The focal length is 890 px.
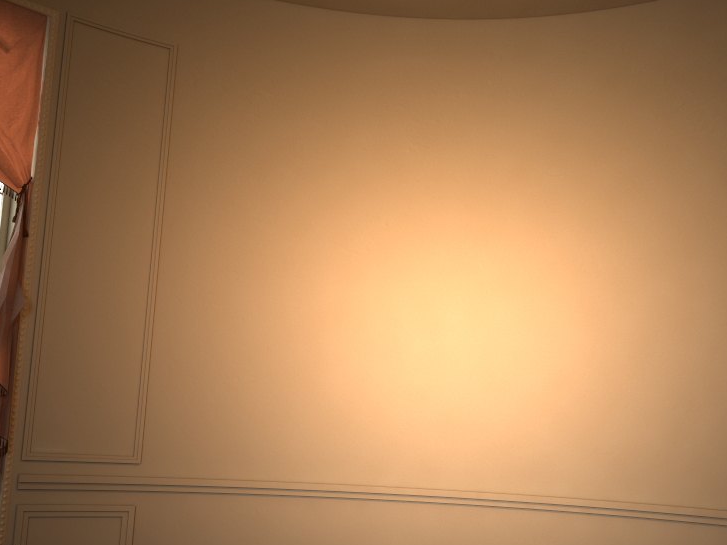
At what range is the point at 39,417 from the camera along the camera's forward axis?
5.56m

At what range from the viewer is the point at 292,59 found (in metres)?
6.54

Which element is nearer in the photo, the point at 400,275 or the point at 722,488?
the point at 722,488

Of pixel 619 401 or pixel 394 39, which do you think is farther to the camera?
pixel 394 39

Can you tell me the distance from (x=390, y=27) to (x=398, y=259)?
1.71m

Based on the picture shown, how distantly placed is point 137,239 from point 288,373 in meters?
1.31

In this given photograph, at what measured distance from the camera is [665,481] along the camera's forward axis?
5.34m

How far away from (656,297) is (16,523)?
13.7 ft

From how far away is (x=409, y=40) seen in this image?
6603 millimetres

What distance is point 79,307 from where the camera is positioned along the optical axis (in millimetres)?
5777

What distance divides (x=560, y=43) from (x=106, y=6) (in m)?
3.05

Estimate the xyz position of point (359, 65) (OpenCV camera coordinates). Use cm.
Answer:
(-2, -148, 658)

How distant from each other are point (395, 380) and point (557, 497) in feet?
4.48

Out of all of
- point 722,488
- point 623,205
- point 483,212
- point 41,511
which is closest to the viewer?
point 722,488

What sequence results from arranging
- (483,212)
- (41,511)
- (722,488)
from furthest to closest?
(483,212), (41,511), (722,488)

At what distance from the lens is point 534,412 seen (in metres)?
5.86

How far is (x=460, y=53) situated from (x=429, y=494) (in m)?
3.15

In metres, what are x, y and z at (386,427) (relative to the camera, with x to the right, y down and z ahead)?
(0.16, 1.07, 6.08)

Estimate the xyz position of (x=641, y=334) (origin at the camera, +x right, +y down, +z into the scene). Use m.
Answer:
(1.81, 0.40, 5.63)

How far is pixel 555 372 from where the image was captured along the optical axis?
5861mm

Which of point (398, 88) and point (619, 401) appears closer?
point (619, 401)

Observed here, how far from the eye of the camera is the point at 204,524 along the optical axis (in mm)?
5856

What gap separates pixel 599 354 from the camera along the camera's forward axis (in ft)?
18.9
